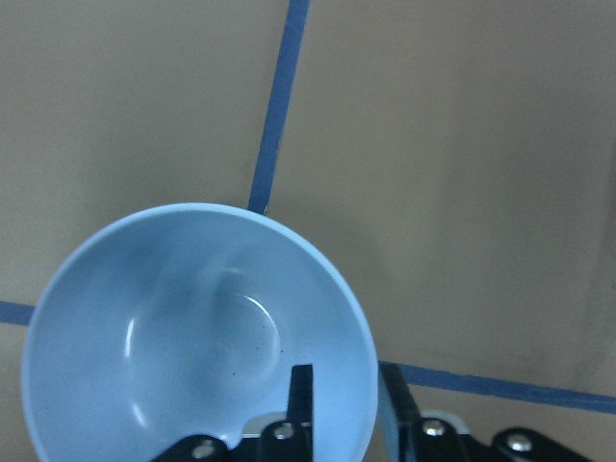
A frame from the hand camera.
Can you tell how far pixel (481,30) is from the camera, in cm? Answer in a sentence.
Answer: Pixel (481,30) sits 23.8 cm from the camera.
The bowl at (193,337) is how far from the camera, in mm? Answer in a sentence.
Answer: Measured from the camera, the bowl at (193,337) is 212 mm away.
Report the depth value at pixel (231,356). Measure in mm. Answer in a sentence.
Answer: The z-distance from the camera to pixel (231,356) is 215 mm.
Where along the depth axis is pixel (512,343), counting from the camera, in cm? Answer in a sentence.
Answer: The z-distance from the camera to pixel (512,343) is 24.7 cm.
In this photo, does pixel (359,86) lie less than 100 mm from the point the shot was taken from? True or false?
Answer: false
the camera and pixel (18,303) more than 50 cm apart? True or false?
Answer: false
